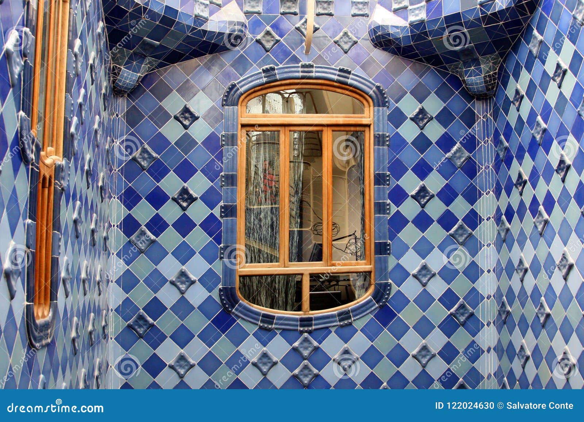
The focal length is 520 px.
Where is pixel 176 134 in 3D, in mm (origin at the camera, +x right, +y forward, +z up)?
(-922, 4164, 612)

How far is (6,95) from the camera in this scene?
1945 mm

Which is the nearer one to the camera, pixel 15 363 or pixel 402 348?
pixel 15 363

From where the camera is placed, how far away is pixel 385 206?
423cm

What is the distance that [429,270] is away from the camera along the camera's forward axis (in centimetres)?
423

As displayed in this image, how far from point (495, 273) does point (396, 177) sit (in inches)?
43.9

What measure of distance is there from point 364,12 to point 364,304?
2.39 m

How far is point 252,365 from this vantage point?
4.07 metres

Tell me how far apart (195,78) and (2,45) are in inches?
92.7

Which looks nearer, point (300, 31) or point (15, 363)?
point (15, 363)

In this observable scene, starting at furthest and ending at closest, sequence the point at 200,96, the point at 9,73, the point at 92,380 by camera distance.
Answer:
the point at 200,96 → the point at 92,380 → the point at 9,73

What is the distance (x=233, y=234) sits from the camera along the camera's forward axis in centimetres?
412

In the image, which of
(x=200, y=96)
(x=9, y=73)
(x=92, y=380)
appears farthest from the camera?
(x=200, y=96)

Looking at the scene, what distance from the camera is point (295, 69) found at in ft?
13.9

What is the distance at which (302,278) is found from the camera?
4227 millimetres

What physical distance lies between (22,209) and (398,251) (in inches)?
114

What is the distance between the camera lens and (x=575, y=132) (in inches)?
122

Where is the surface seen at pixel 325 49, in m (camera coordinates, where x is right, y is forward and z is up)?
(0.28, 4.28, 1.33)

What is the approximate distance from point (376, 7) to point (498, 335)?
2.83 m

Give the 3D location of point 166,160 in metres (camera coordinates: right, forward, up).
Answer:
(-0.99, 4.15, 0.40)

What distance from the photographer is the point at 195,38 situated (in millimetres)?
4059

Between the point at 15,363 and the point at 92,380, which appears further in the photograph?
the point at 92,380

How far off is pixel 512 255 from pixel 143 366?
2.95 metres
